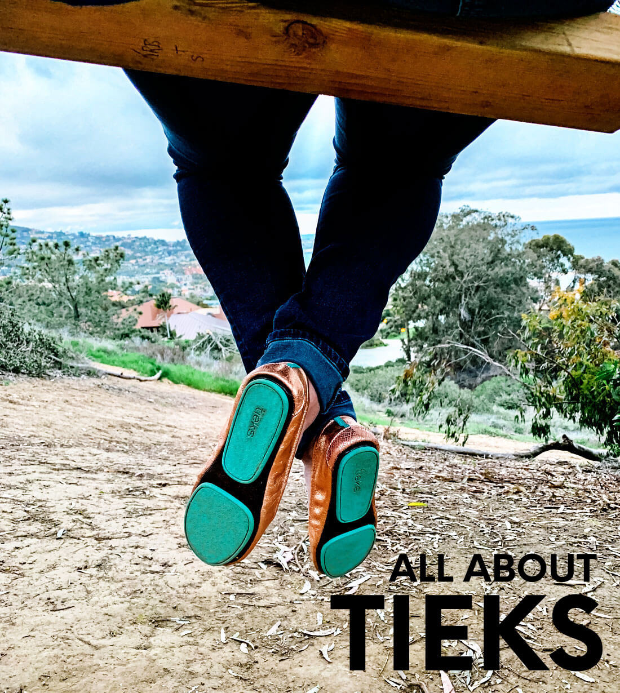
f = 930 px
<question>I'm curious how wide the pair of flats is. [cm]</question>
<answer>20.5 centimeters</answer>
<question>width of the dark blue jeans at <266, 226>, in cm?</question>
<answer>39.6 centimeters</answer>
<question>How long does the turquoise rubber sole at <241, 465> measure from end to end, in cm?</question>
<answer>22.8 centimeters</answer>
